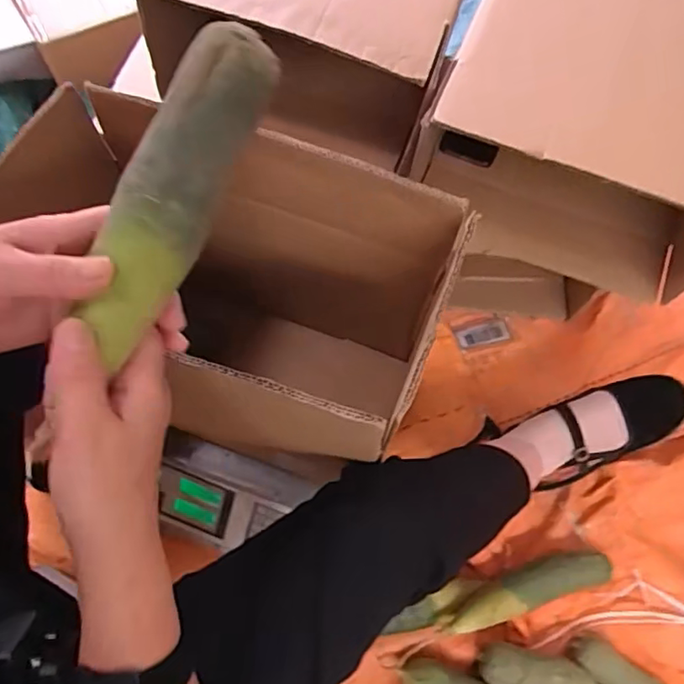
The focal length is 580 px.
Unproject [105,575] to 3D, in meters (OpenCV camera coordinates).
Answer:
(-0.113, 0.112, 0.278)

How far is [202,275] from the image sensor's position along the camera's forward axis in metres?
0.76

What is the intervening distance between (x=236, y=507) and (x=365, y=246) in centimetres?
38.0

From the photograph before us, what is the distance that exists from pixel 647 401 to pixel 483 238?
0.29m

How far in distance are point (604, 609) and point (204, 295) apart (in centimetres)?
67.3

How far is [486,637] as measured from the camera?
0.74 m

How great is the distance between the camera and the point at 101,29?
40.56 inches

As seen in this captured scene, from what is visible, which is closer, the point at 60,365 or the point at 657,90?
the point at 60,365

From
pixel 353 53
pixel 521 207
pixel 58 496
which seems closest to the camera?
pixel 58 496

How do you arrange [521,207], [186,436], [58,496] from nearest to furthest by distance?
[58,496] → [186,436] → [521,207]

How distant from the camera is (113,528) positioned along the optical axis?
0.918 ft

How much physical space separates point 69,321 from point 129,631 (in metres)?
0.15

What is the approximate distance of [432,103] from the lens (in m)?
0.64

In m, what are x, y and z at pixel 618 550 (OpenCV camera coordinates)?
(0.378, 0.285, 0.791)

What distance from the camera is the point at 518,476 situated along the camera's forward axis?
64.2 centimetres

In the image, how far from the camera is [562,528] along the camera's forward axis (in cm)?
80.5

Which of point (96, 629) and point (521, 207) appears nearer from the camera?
point (96, 629)

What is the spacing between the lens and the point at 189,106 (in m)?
0.29

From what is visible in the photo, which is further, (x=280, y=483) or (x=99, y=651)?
(x=280, y=483)

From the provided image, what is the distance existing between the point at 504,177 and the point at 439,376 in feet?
0.99

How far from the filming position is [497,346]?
0.92 m

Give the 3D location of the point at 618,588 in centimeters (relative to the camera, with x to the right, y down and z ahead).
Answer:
(36.9, 32.9, 77.4)

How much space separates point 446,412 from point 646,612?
361mm
